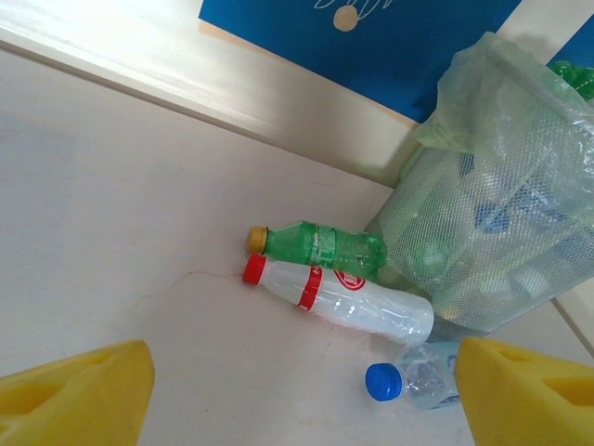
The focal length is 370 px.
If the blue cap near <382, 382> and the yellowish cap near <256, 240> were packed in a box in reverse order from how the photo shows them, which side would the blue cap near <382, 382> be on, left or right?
left

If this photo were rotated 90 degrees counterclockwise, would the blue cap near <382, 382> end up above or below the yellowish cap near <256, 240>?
above

